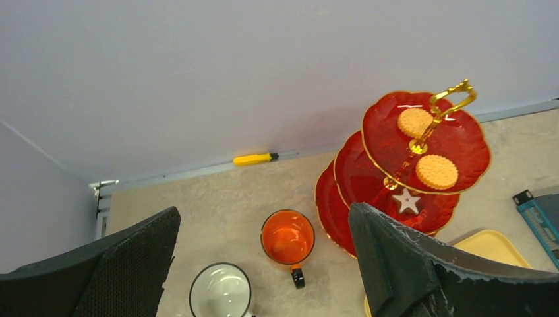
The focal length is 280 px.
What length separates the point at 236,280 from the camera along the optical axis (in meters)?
0.417

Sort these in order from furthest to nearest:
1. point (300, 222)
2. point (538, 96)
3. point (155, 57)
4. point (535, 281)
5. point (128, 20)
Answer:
point (538, 96) → point (300, 222) → point (155, 57) → point (128, 20) → point (535, 281)

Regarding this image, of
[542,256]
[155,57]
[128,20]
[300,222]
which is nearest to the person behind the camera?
[128,20]

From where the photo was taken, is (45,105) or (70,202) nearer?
(45,105)

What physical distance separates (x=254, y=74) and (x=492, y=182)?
0.540 metres

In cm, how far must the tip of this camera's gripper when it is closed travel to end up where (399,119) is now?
29.3

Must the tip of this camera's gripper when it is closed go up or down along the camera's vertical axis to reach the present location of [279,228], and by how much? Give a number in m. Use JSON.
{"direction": "down", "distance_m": 0.094}

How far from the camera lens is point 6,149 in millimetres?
416

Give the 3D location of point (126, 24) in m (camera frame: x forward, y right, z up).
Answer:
(0.345, -0.194, 0.168)

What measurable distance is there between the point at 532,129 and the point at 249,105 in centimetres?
66.9

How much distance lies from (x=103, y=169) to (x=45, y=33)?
299 millimetres

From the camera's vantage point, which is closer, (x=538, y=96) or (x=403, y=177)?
(x=403, y=177)

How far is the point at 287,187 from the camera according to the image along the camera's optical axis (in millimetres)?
589

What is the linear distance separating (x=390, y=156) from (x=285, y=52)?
0.727 ft

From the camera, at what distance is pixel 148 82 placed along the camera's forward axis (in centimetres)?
42.2

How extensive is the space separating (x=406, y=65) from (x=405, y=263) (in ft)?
1.674

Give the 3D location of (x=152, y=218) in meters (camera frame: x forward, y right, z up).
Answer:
(0.117, -0.054, -0.024)

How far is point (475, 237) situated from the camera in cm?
53.1

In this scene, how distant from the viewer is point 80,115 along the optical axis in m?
0.445

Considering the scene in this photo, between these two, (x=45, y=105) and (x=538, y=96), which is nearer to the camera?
(x=45, y=105)

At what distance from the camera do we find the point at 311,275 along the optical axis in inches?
19.82

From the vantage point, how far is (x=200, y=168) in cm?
61.9

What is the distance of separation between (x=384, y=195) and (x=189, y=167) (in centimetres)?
40.4

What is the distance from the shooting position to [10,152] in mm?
423

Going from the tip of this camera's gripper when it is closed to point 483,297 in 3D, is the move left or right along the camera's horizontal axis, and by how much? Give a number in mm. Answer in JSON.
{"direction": "right", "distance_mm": 46}

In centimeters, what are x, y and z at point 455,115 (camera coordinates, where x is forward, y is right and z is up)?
(37.1, 22.6, 6.0)

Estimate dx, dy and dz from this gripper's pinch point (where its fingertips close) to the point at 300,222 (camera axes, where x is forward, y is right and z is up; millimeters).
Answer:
(333, 37, -78)
